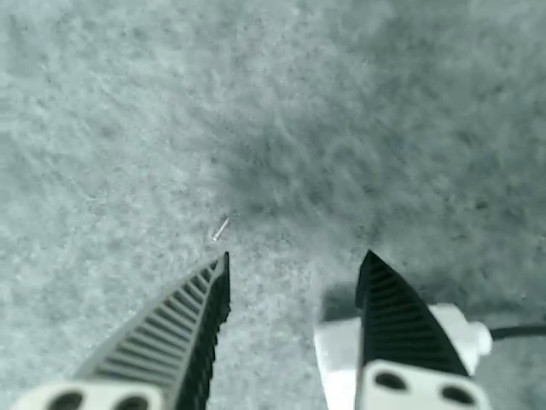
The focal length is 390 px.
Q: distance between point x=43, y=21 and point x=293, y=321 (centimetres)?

12.2 cm.

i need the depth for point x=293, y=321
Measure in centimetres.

13.0 cm.

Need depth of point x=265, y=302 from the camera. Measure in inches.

5.1 in.

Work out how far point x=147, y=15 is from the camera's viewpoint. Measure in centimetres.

11.3 cm.

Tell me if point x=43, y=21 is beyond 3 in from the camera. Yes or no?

Yes.

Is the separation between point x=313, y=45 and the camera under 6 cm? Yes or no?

No.

